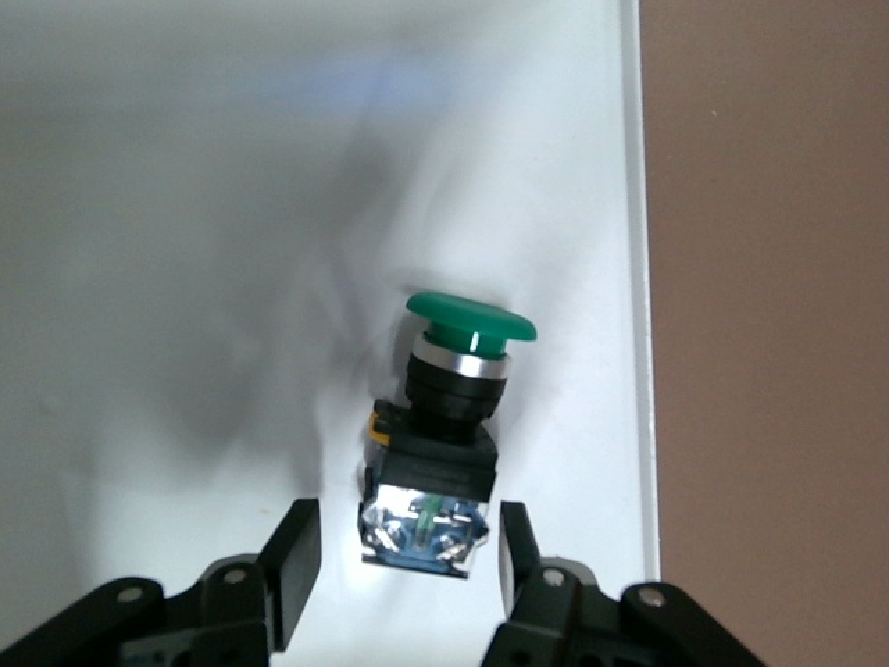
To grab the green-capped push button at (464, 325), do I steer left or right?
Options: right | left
right
